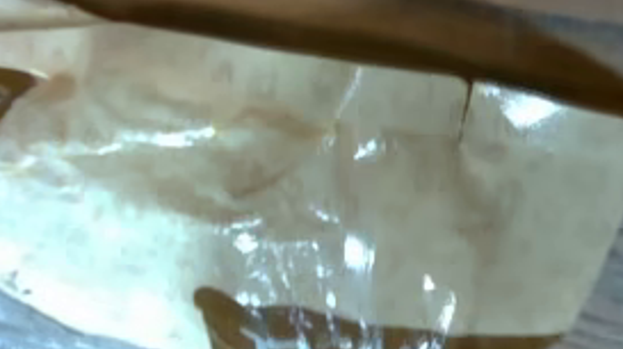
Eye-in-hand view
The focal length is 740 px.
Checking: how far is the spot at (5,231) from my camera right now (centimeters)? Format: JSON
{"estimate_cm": 13.4}
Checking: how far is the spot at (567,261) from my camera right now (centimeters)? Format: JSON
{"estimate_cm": 11.3}
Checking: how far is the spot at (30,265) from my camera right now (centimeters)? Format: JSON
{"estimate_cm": 13.8}
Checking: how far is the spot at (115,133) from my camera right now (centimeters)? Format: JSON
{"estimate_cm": 11.8}
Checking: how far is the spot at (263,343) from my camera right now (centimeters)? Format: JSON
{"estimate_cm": 13.0}
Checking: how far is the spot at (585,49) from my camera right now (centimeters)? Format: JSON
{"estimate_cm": 9.9}
